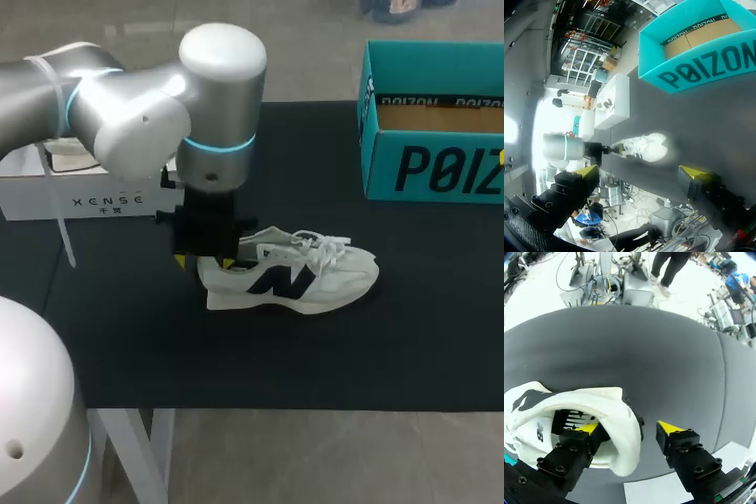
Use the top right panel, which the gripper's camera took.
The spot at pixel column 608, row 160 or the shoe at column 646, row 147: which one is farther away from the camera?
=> the spot at pixel column 608, row 160
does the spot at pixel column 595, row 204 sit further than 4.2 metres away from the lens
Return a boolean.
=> false
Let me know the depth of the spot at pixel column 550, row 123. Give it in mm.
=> 3628 millimetres
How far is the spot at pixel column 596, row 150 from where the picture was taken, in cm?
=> 44.5 centimetres
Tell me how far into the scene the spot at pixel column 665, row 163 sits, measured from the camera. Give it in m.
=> 0.385 metres
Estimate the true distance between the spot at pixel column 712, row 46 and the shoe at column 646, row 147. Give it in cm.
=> 34.1 centimetres
